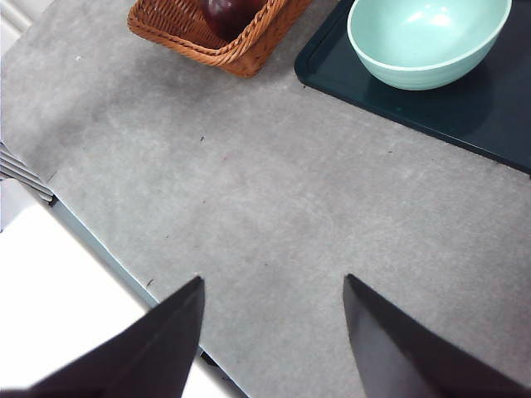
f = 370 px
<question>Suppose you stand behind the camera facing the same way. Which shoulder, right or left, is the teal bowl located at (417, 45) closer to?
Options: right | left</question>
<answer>right</answer>
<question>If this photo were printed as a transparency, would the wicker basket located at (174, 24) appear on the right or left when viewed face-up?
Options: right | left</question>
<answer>left</answer>
